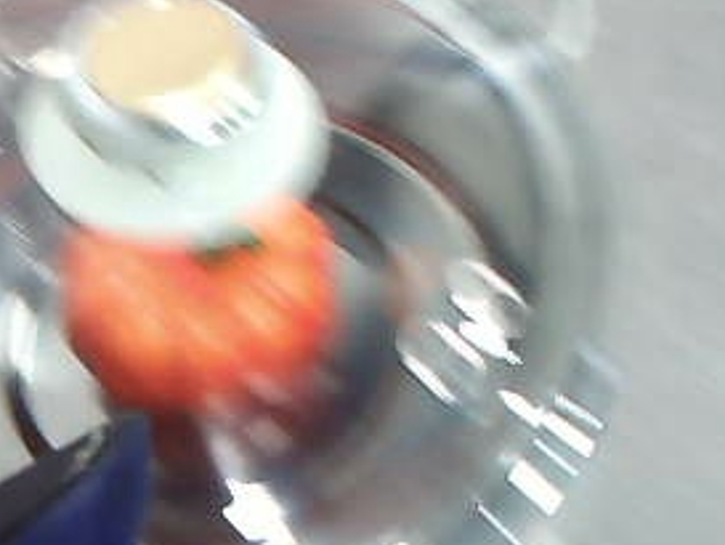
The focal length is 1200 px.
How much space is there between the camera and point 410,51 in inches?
15.96

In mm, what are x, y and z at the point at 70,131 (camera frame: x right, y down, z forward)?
(-71, -35, 306)

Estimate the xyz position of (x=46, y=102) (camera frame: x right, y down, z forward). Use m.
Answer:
(-0.078, -0.043, 0.312)

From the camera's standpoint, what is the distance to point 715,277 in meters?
0.491

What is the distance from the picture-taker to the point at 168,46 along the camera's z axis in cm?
29.7

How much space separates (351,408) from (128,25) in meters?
0.159

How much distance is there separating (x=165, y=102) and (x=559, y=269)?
0.126 meters

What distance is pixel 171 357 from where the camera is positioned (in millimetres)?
373

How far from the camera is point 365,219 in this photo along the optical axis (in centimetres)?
44.0

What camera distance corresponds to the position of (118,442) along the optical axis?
106 mm

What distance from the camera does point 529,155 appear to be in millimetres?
381

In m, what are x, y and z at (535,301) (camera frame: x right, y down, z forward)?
(0.050, 0.009, 0.350)

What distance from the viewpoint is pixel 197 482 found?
0.392 metres

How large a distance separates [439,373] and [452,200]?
0.078 metres

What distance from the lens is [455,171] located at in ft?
1.354

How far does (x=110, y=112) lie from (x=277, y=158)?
0.148 ft
